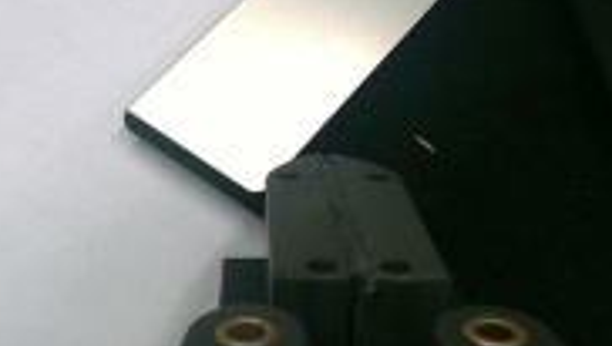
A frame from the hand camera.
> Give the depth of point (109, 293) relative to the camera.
110 millimeters
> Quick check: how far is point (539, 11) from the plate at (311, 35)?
40 millimeters
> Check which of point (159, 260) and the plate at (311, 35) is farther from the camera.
the plate at (311, 35)
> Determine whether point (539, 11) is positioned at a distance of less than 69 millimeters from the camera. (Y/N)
N
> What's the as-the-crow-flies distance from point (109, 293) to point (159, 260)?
9 millimeters
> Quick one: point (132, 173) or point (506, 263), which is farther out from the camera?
point (132, 173)
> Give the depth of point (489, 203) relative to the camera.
106 millimeters
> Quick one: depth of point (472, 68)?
121 millimeters
